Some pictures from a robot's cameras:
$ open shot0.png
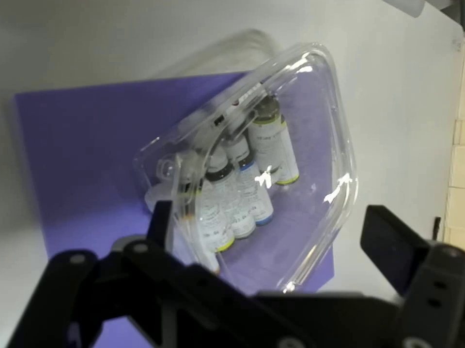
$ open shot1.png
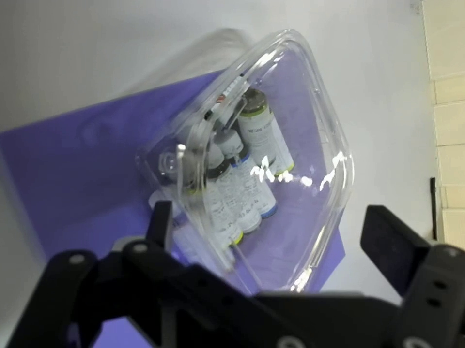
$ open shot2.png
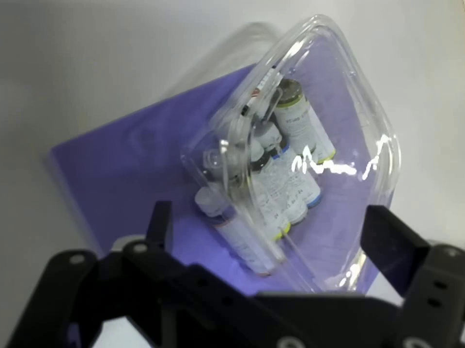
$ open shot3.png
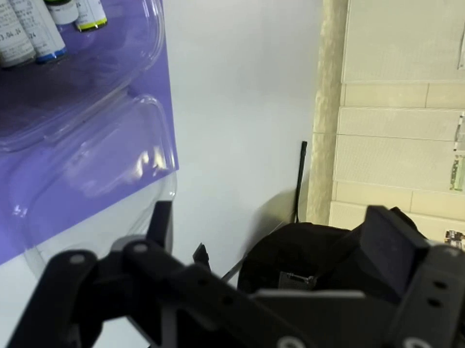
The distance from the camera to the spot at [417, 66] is 367.6 cm.
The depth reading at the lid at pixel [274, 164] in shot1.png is 31.3 cm.
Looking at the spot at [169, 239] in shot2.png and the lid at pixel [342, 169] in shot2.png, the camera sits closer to the spot at [169, 239] in shot2.png.
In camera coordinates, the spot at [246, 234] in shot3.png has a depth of 66.2 cm.
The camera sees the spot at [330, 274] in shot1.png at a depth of 44.0 cm.
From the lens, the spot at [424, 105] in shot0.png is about 69.8 cm away.
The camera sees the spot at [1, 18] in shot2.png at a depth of 16.9 cm.
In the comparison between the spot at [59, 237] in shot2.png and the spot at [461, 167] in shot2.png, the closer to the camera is the spot at [59, 237] in shot2.png.
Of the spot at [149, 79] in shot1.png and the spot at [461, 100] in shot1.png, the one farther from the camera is the spot at [461, 100] in shot1.png.
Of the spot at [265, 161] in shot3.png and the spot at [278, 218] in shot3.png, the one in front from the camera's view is the spot at [265, 161] in shot3.png.
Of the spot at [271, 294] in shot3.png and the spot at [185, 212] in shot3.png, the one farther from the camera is the spot at [185, 212] in shot3.png.
